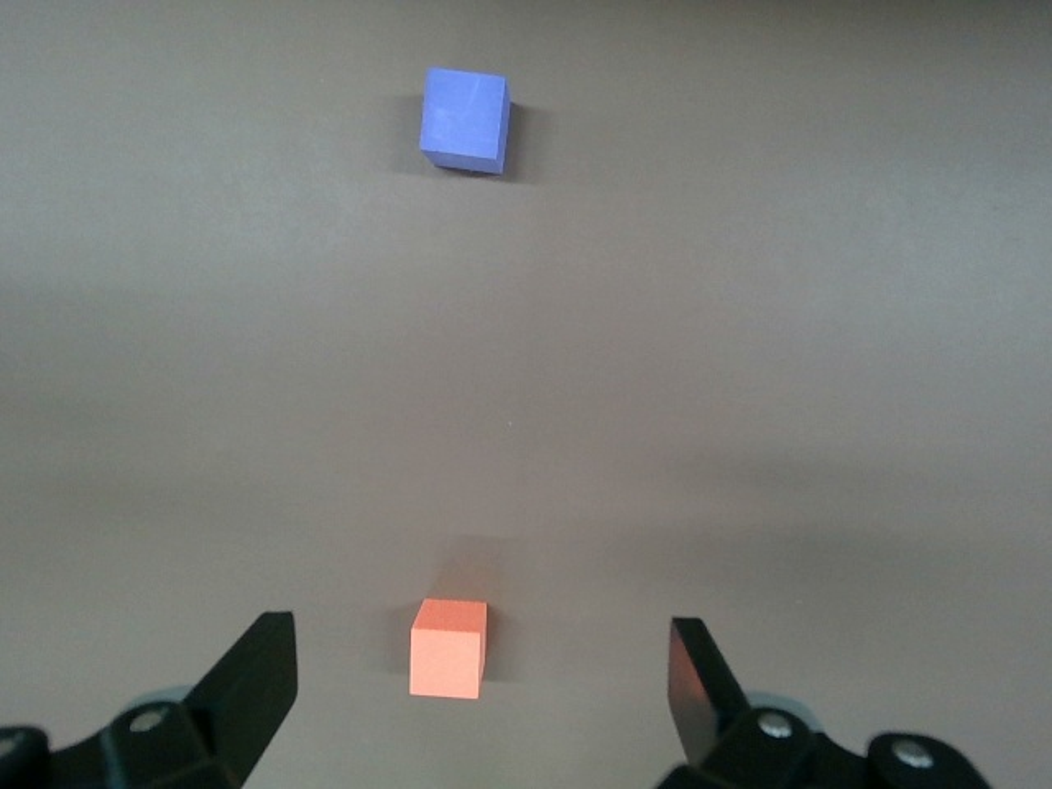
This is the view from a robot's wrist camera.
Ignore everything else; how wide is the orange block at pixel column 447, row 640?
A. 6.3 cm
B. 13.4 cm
A
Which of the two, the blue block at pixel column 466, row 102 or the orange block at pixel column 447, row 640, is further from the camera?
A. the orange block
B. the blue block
A
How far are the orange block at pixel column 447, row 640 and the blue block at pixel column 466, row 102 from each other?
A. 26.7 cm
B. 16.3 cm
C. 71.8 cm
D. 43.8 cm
D
